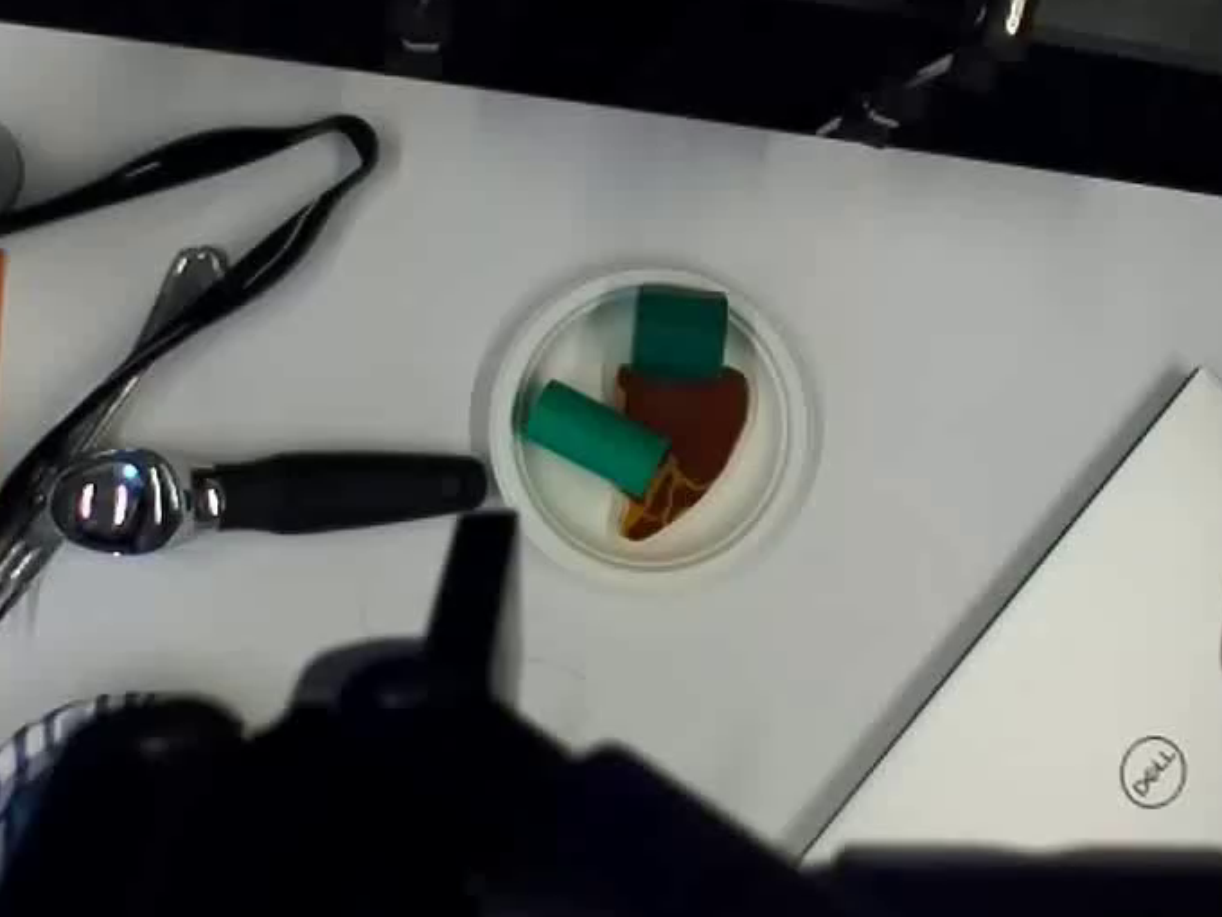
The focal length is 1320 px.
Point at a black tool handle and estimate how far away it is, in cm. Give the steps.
Position in the image: (306, 489)
Edge pixels: (194, 498), (486, 484)
Apparent size = √((486 - 194)² + (498 - 484)²) = 292 px
Physical size ≈ 12.5 cm
Depth = focal length · physical size / apparent size = 1320 · 12.5 / 292 = 56.5 cm
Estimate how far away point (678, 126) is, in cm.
62.5
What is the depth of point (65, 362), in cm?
57.0
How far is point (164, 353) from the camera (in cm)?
57.9
